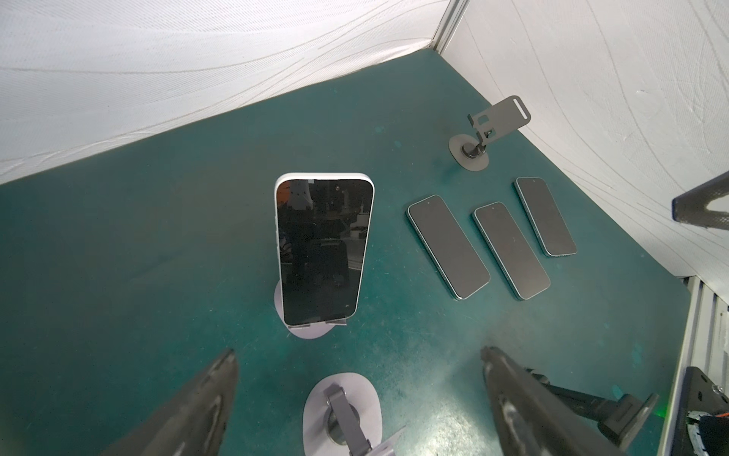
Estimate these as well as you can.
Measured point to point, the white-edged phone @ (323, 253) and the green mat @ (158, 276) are 20.2 centimeters apart.
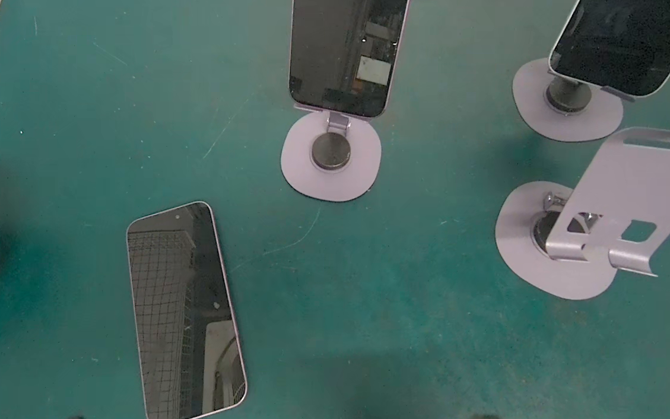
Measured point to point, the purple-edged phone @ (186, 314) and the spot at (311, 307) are 9.1 centimeters apart.
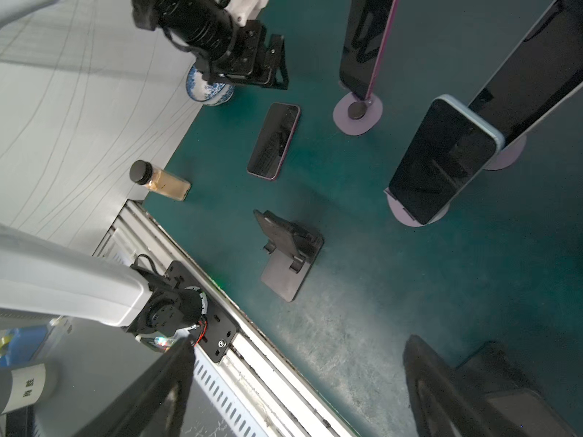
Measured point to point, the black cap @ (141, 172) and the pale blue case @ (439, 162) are 47.6 centimeters apart.
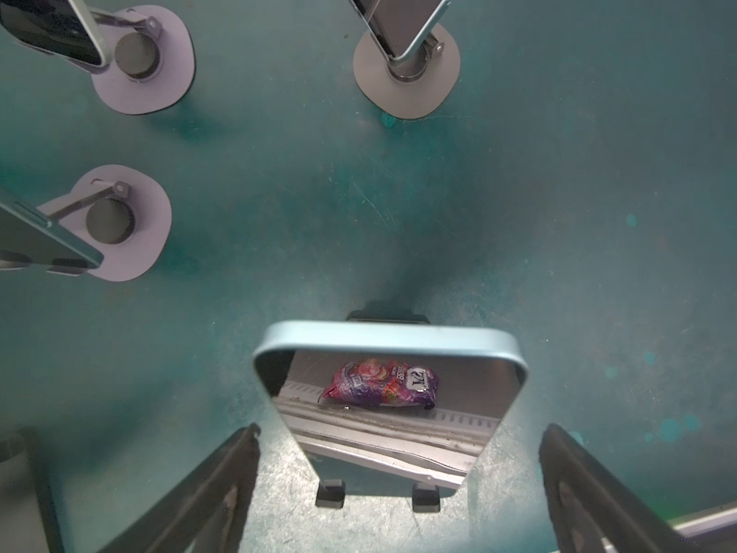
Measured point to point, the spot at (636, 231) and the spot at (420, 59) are 21.8 centimeters apart.
